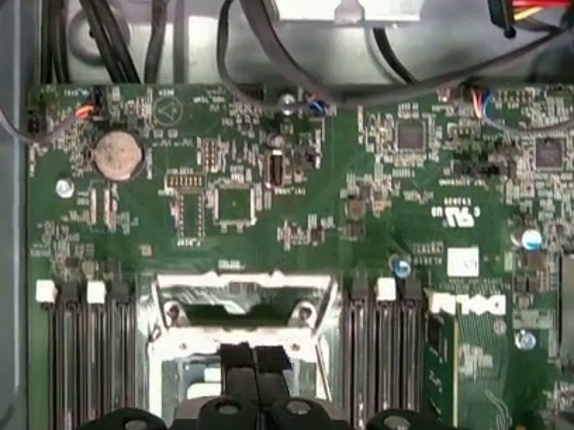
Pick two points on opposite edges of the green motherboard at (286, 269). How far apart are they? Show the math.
Physical size ≈ 22.8 cm
Endpoints: (28, 262), (571, 278)
Size in pixels = √((571 − 28)² + (278 − 262)²) = 543 px
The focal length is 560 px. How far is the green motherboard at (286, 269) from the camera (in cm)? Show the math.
Depth = focal length × physical size ÷ size in pixels = 560 × 22.8 ÷ 543 = 23.5 cm
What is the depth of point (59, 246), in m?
0.24
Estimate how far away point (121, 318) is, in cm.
23.4
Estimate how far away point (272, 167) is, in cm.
22.3
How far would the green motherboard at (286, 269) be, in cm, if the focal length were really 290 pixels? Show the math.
Depth = focal length × physical size ÷ size in pixels = 290 × 22.8 ÷ 543 = 12.2 cm
